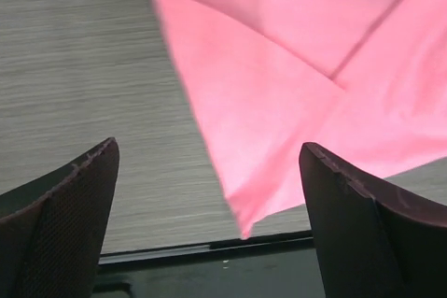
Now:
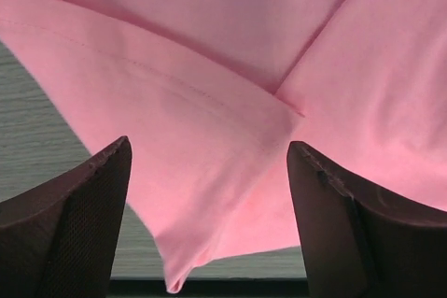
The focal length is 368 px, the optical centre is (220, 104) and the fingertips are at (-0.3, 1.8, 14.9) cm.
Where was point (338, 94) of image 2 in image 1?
[367, 81]
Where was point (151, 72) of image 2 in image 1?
[256, 63]
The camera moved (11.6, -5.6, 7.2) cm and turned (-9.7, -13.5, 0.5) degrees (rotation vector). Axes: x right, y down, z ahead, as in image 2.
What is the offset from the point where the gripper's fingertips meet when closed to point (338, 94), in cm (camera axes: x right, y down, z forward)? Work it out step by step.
In image 1: (367, 81)
Lens distortion: small
With the camera's turn undone = (367, 81) rotated by (9.7, 13.5, -0.5) degrees = (486, 7)
Disparity in x = 486 − 338 = 148 px
Pixels from centre = 486 − 220 = 266 px
Depth = (focal length × move right − pixels from centre × move ahead) ÷ disparity = (368 × 11.6 − 266 × 7.2) ÷ 148 = (4268.8 − 1915.2) ÷ 148 = 2353.6 ÷ 148 = 15.9 cm
Right of the camera = (x − centre x) × depth ÷ focal length = (338 − 220) × 15.9 ÷ 368 = 5.1 cm
Down from the camera = (y − centre y) × depth ÷ focal length = (94 − 104) × 15.9 ÷ 368 = -0.4 cm
Offset = (right, down, depth) − fingertips = (5.1, -0.4, 15.9) − (-0.3, 1.8, 14.9) = (5.4, -2.2, 1.0) cm
Would closing now pinch that exact spot? no
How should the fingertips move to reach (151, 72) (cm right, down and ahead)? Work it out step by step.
In image 1: (256, 63)
Lens distortion: small
With the camera's turn undone = (256, 63) rotated by (9.7, 13.5, -0.5) degrees = (350, -7)
Disparity in x = 350 − 151 = 199 px
Pixels from centre = 350 − 220 = 130 px
Depth = (focal length × move right − pixels from centre × move ahead) ÷ disparity = (368 × 11.6 − 130 × 7.2) ÷ 199 = (4268.8 − 936) ÷ 199 = 3332.8 ÷ 199 = 16.7 cm
Right of the camera = (x − centre x) × depth ÷ focal length = (151 − 220) × 16.7 ÷ 368 = -3.1 cm
Down from the camera = (y − centre y) × depth ÷ focal length = (72 − 104) × 16.7 ÷ 368 = -1.5 cm
Offset = (right, down, depth) − fingertips = (-3.1, -1.5, 16.7) − (-0.3, 1.8, 14.9) = (-2.8, -3.3, 1.8) cm
Would closing now pinch that exact spot? no
